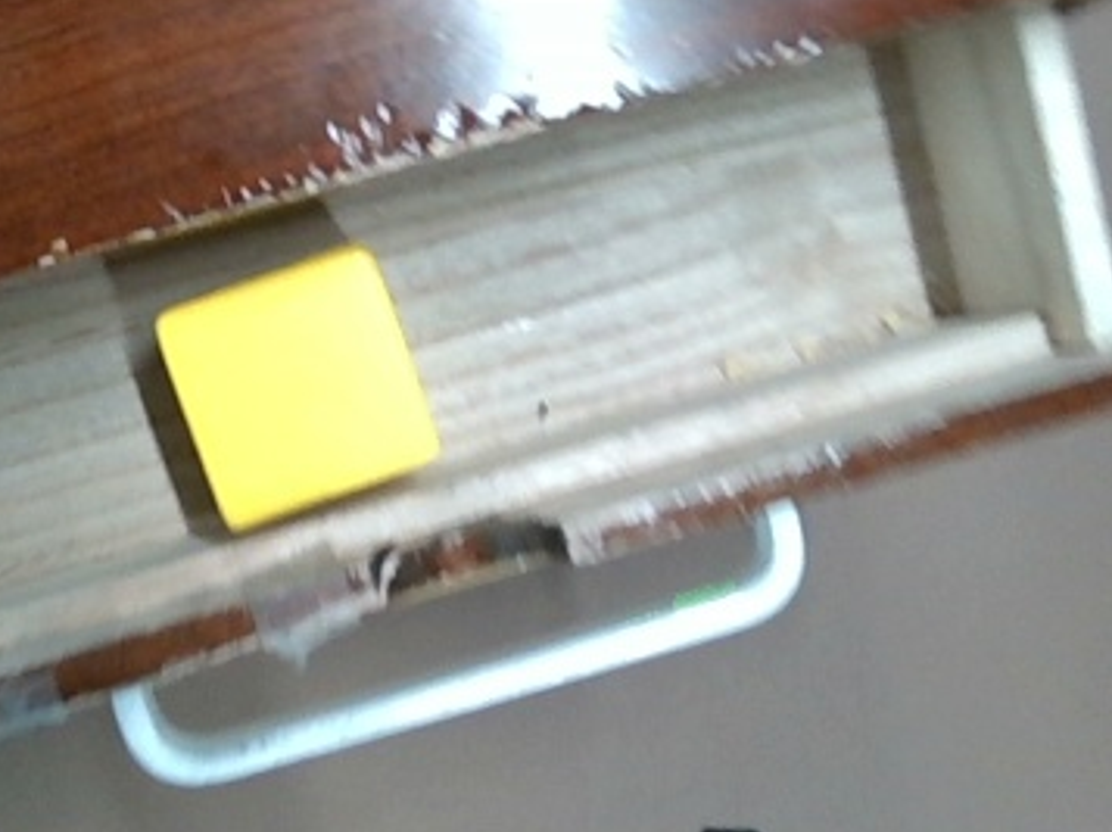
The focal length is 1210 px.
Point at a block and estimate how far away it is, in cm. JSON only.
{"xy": [300, 387], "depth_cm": 25.8}
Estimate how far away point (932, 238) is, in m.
0.317
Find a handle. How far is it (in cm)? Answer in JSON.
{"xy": [462, 680], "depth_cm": 28.3}
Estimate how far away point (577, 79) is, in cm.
22.3
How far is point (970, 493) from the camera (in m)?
0.448
